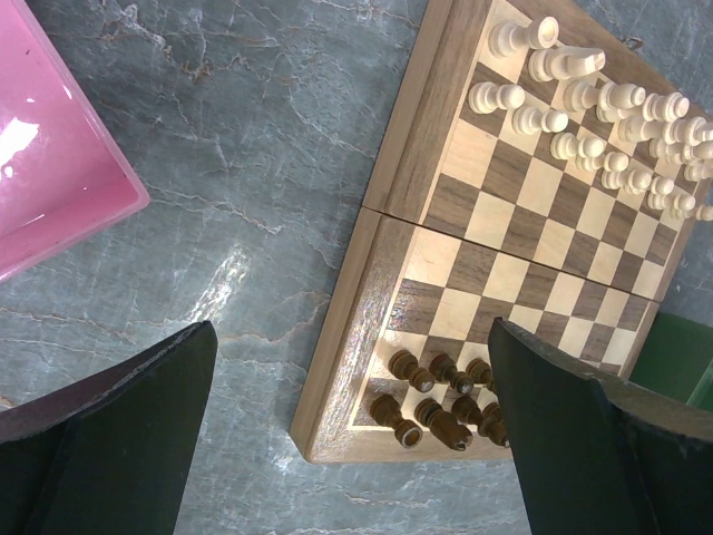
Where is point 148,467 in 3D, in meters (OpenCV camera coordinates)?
(-0.044, 0.042, 0.100)

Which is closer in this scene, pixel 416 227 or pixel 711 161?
pixel 416 227

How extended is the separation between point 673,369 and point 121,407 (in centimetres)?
45.6

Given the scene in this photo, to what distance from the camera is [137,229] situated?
214 millimetres

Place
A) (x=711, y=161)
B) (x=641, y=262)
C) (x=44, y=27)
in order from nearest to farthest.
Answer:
(x=44, y=27) → (x=711, y=161) → (x=641, y=262)

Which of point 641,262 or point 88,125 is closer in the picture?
point 88,125

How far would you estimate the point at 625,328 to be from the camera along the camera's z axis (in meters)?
0.379

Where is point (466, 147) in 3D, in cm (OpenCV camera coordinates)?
(5.8, -6.3, 25.5)

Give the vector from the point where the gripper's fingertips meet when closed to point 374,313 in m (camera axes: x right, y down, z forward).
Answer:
(0.011, 0.006, 0.107)

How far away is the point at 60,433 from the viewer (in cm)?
7.1

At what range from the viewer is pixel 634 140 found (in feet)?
1.026

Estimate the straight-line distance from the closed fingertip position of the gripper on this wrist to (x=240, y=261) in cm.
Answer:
10.9

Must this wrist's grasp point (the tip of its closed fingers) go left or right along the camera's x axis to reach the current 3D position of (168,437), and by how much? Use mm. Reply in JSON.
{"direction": "left", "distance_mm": 42}

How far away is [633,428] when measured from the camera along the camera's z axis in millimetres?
73

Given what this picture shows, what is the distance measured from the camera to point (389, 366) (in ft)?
0.891

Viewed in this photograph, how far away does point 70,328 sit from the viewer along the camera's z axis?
211 mm

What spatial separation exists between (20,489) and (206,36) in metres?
0.194

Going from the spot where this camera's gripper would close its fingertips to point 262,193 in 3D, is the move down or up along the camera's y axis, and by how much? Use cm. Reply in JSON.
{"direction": "up", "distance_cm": 5.5}

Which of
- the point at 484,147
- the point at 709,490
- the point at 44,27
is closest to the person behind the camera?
the point at 709,490

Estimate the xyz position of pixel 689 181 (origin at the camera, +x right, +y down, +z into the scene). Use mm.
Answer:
(252, -65, 361)

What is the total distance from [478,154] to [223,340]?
0.549 feet

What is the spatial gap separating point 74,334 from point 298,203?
0.391ft

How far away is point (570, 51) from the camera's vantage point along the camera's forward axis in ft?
0.787

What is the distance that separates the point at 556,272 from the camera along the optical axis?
319 millimetres

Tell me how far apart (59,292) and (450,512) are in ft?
1.062

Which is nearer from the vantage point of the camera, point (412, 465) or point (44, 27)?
point (44, 27)

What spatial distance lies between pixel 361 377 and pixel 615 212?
21.4cm
